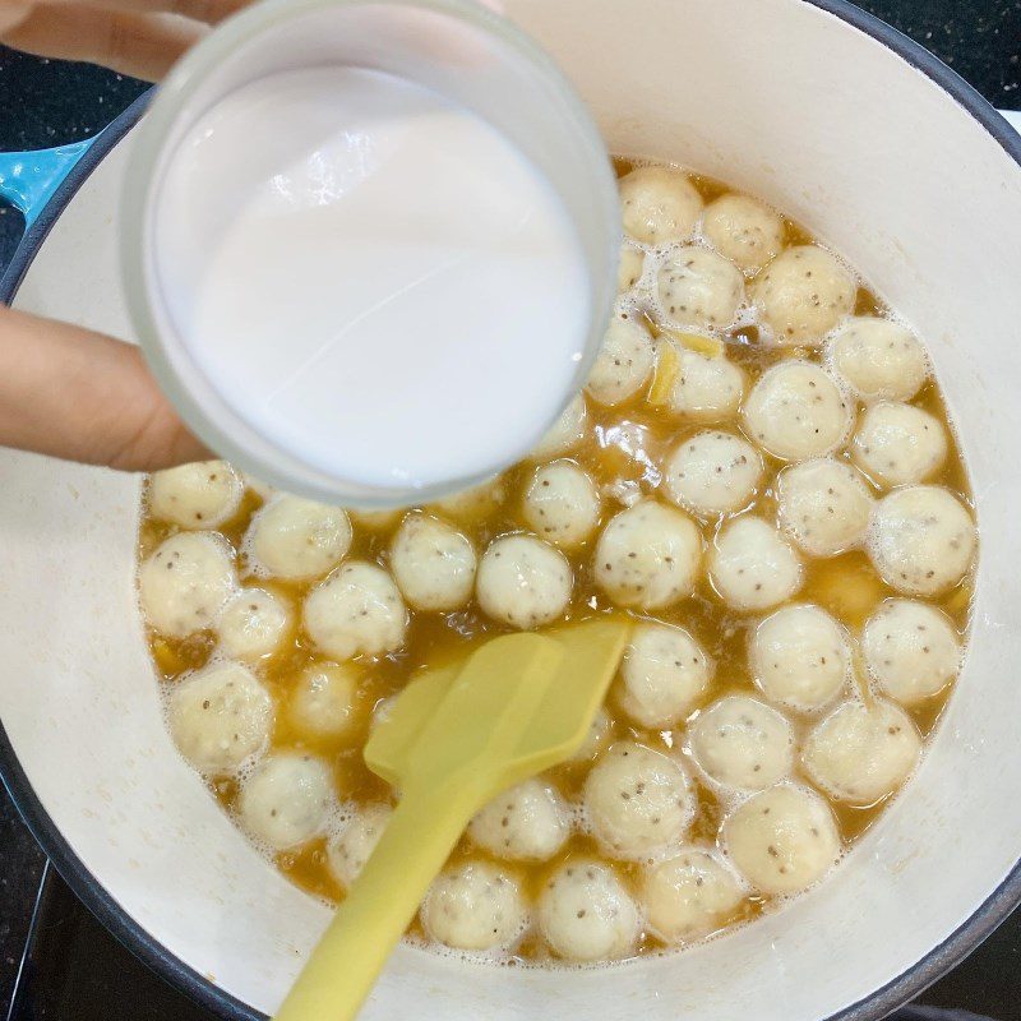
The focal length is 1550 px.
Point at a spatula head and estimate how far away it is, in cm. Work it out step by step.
Position in the image: (500, 707)
Edge pixels: (373, 768), (626, 643)
Span in pixels = sqrt((626 - 373)^2 + (768 - 643)^2) = 282 px
True span: about 6.8 cm
Depth = focal length * true span / span in pixels = 1550 * 6.8 / 282 = 37.4 cm
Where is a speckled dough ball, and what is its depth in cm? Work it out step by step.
Position in the image: (637, 802)
Edge pixels: (619, 742), (655, 855)
Span in pixels = sqrt((655 - 619)^2 + (855 - 742)^2) = 119 px
True span: about 3.0 cm
Depth = focal length * true span / span in pixels = 1550 * 3.0 / 119 = 39.1 cm
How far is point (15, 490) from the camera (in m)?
0.388
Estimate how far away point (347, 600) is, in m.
0.399
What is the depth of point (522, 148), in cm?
31.3
